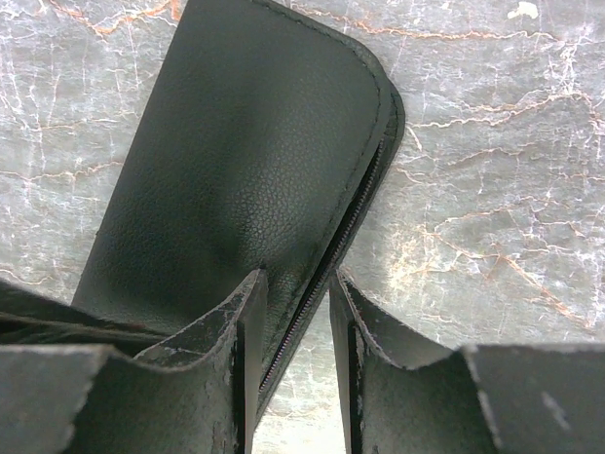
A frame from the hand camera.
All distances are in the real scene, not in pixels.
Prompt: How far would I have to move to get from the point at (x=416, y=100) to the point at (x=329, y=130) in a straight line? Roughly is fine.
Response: 4 cm or so.

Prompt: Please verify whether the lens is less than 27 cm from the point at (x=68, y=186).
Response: Yes

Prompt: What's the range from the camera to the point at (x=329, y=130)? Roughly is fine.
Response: It's roughly 14 cm from the lens.

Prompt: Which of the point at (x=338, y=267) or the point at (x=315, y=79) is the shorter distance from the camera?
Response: The point at (x=315, y=79) is nearer the lens.

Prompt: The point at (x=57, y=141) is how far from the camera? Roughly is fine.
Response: It's about 18 cm away.

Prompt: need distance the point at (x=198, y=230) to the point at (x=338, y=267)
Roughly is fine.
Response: That's roughly 6 cm.

